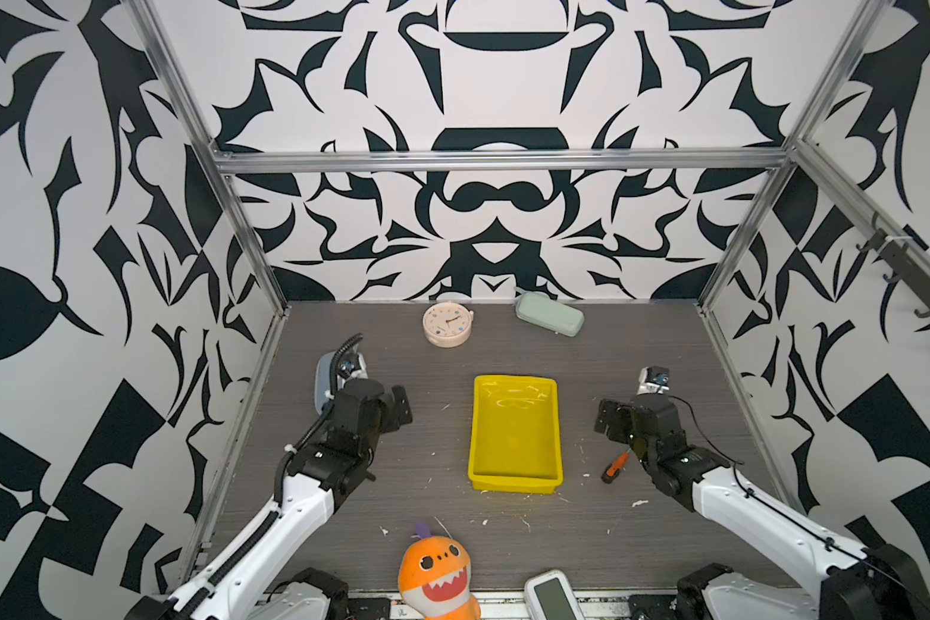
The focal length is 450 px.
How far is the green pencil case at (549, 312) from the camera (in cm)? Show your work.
Physical size: about 19.9 cm
Opposite edges: (515, 299), (583, 326)
Size in pixels = sqrt((583 - 515)^2 + (326 - 299)^2) = 73 px
Distance from the camera = focal length * physical size / size in pixels = 450 * 19.9 / 73 = 122.7 cm
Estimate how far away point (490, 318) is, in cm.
120.4
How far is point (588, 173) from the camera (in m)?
1.006
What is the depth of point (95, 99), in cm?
69.2
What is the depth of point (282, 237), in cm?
112.7
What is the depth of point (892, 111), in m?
0.734
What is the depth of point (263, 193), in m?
1.028
